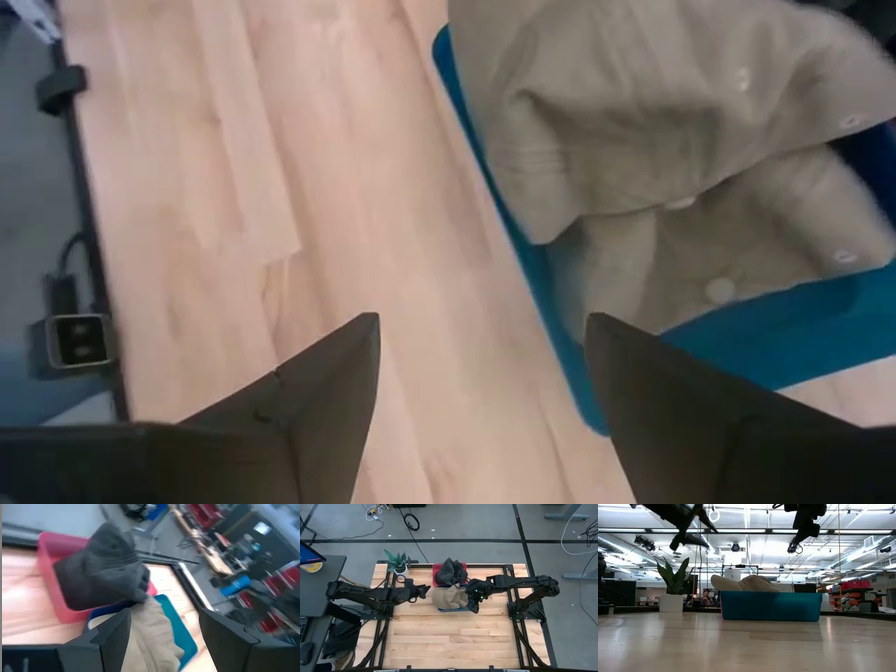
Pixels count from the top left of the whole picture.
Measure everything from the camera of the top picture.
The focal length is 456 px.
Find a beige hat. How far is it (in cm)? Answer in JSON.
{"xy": [673, 153], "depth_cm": 21.3}
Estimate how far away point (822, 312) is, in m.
0.26
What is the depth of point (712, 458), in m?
0.07
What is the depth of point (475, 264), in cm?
32.3
